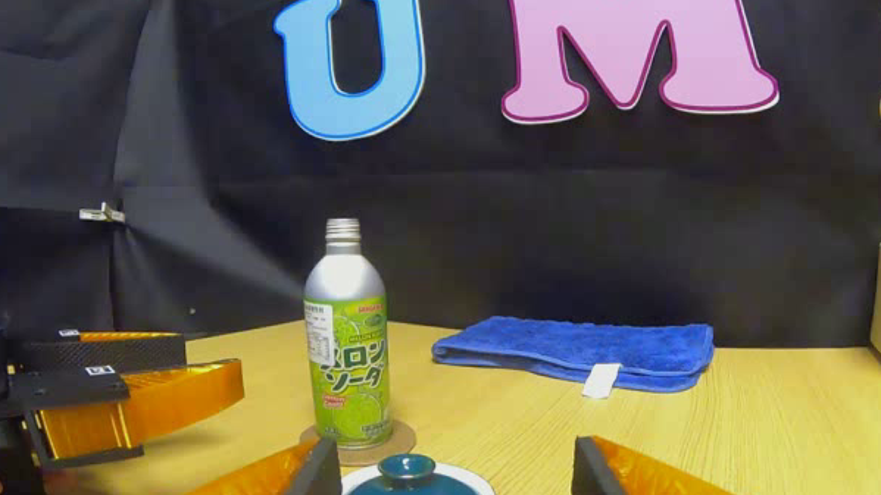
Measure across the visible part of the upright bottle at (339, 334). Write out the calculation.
Physical span ~ 6.5 cm
Edge pixels: (305, 336), (388, 333)
Apparent span = sqrt((388 - 305)**2 + (336 - 333)**2) = 83 px
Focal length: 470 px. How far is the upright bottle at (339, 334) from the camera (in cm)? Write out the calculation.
Distance from the camera = focal length * physical span / apparent span = 470 * 6.5 / 83 = 36.8 cm
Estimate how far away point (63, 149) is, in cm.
78.6
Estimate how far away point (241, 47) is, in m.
0.934
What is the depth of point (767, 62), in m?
0.460
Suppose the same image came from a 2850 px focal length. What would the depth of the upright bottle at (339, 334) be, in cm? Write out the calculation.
Distance from the camera = focal length * physical span / apparent span = 2850 * 6.5 / 83 = 223.2 cm
